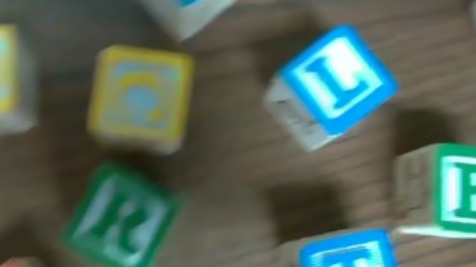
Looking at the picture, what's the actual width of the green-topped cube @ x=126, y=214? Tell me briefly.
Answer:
30 mm, roughly.
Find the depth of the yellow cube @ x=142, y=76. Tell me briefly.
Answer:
I'd estimate 166 mm.
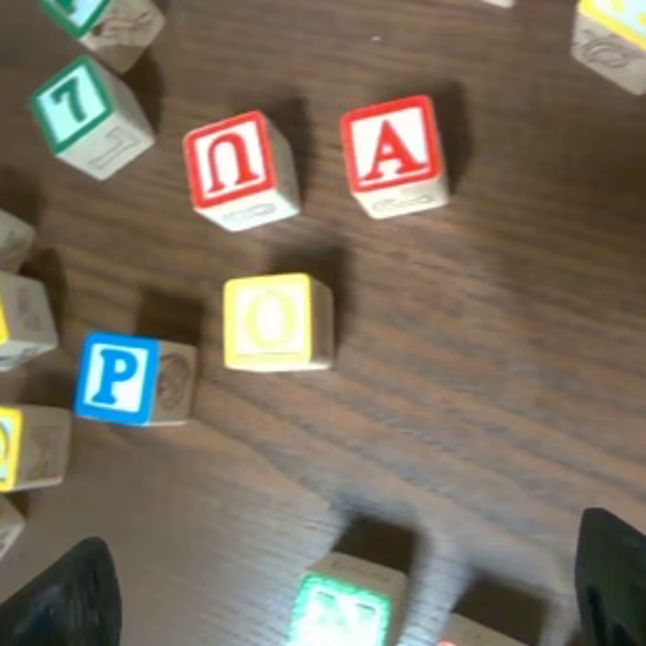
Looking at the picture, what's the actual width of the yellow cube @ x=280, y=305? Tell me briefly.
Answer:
36 mm, roughly.
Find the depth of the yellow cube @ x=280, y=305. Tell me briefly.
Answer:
I'd estimate 224 mm.
